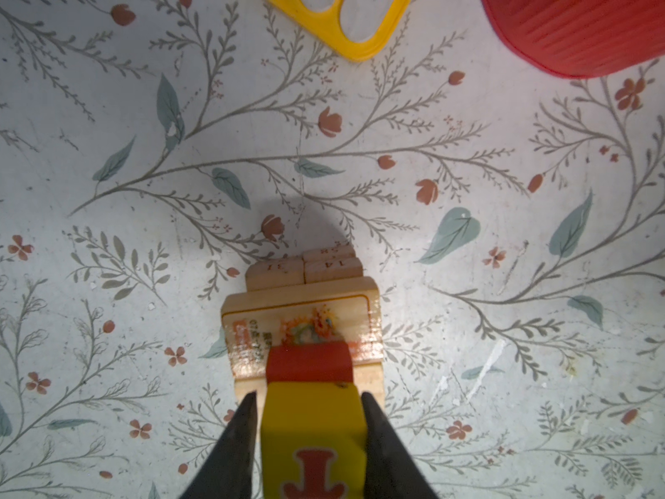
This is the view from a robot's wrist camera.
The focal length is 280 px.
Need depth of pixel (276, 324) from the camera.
The range from the camera to pixel (276, 324) is 10.4 cm.
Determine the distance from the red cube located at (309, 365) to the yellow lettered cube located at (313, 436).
A straight line from the red cube located at (309, 365) to the yellow lettered cube located at (313, 436) would be 2.2 cm long.
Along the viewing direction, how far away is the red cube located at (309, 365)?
In camera coordinates, the red cube located at (309, 365) has a depth of 9.3 cm.
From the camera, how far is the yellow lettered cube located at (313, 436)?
In camera coordinates, the yellow lettered cube located at (313, 436) has a depth of 7.3 cm.
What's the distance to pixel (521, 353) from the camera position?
From the lens, pixel (521, 353) is about 16.9 cm away.
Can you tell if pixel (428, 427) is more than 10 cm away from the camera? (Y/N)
Y.
